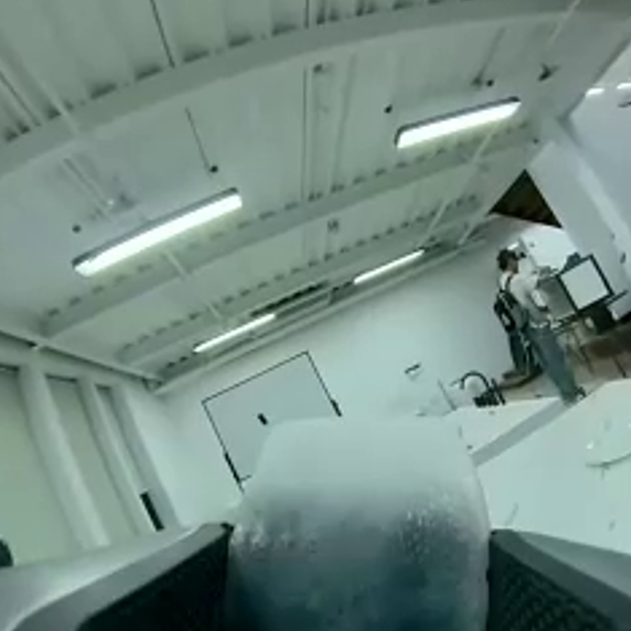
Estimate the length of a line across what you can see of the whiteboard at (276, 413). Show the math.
Physical span ≈ 122.8 cm
Edge pixels: (220, 442), (326, 389)
Span in the image = √((326 − 220)² + (442 − 389)²) = 119 px
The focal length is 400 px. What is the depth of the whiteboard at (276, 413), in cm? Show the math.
Depth = focal length × physical span ÷ span in the image = 400 × 122.8 ÷ 119 = 412.8 cm
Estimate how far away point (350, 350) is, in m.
4.901
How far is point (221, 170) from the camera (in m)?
2.690
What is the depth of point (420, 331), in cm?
502.1
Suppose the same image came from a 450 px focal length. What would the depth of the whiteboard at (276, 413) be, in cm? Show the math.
Depth = focal length × physical span ÷ span in the image = 450 × 122.8 ÷ 119 = 464.4 cm
